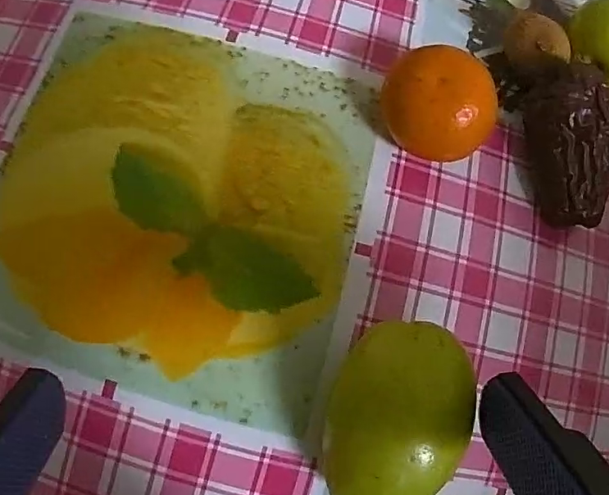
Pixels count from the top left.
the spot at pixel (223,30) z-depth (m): 0.157
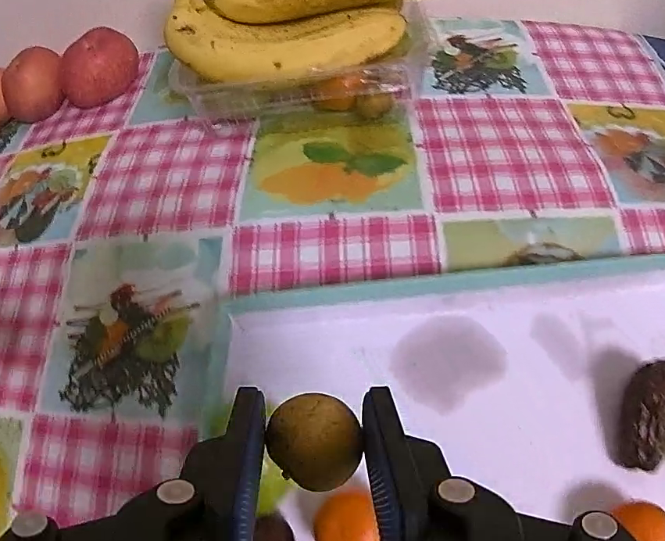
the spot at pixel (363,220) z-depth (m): 0.279
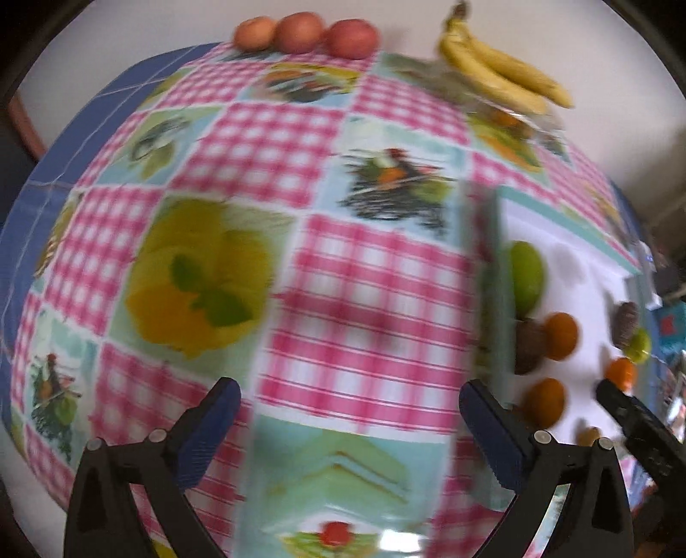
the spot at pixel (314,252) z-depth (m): 0.160
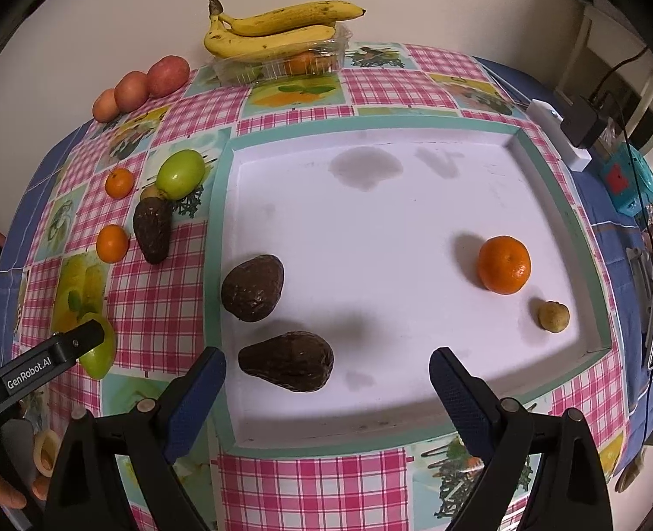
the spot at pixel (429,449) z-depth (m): 0.126
